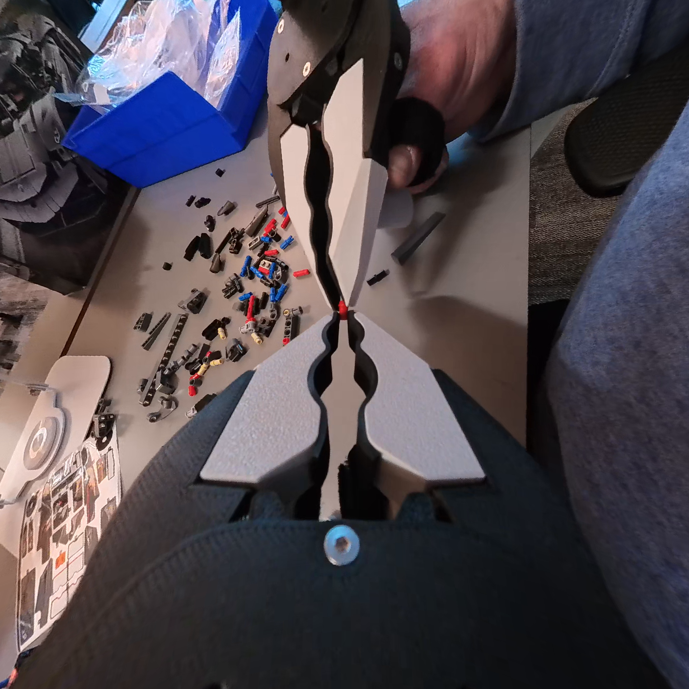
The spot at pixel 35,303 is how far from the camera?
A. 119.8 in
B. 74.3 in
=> A. 119.8 in
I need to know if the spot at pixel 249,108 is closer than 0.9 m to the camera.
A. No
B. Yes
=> B. Yes
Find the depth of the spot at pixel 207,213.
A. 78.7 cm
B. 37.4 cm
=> B. 37.4 cm
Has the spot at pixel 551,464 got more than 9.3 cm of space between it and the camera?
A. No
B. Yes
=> B. Yes
